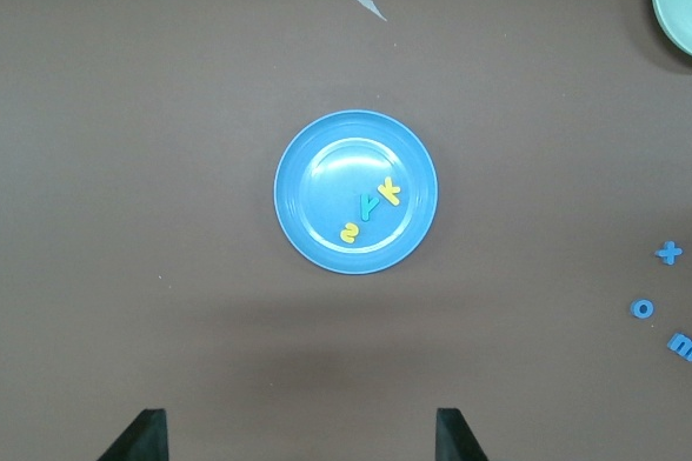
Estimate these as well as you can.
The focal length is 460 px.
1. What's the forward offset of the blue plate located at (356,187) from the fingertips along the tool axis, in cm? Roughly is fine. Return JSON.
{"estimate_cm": 41}
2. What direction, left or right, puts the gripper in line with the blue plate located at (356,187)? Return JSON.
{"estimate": "right"}
